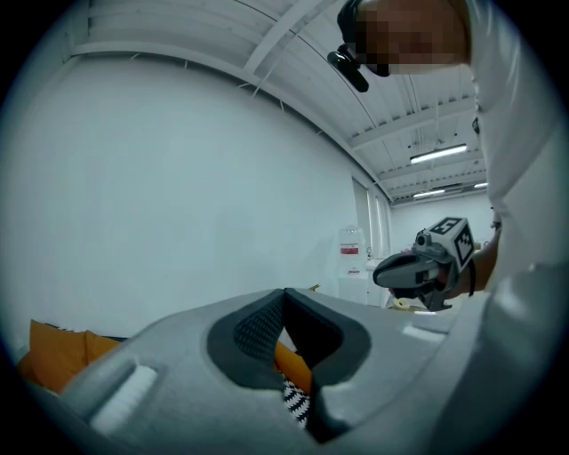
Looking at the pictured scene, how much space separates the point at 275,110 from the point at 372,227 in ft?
11.00

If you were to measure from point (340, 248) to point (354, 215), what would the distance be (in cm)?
101.1

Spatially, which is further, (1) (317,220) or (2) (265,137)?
(1) (317,220)

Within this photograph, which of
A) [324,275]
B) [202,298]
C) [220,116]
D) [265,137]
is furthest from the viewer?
[324,275]

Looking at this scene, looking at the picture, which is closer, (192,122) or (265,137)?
(192,122)

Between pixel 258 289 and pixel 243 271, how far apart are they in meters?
0.18

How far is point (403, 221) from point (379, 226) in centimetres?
208.6

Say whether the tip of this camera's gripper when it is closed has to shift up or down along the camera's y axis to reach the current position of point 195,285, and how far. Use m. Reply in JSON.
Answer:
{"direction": "down", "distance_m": 0.301}

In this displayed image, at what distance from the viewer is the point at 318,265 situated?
1.36 metres

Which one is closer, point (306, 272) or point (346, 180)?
point (306, 272)

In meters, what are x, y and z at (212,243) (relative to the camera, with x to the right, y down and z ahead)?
(-0.455, 0.109, 0.788)

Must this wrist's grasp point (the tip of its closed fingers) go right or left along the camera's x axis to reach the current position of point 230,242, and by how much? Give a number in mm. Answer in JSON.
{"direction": "left", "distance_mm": 364}

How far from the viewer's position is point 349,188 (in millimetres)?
2101

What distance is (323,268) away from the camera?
4.614 ft

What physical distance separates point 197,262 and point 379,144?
10.568 feet

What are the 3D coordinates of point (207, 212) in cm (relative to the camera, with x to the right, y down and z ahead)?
(-49.1, -9.1, 79.4)

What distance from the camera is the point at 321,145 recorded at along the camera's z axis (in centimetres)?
175.7

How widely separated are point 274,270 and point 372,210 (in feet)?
11.42

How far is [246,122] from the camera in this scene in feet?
3.43

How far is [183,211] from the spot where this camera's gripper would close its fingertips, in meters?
0.87

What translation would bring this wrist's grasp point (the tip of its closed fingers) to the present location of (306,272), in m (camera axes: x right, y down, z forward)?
(0.208, 0.385, 1.130)

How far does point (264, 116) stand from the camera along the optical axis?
1.18 metres

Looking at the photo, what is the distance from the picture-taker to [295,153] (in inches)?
54.52

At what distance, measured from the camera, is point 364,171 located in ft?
9.36

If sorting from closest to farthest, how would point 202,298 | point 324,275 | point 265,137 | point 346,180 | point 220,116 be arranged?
point 202,298 < point 220,116 < point 265,137 < point 324,275 < point 346,180

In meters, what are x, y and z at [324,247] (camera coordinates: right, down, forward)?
(0.465, 0.234, 1.467)

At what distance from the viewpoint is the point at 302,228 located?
1.28m
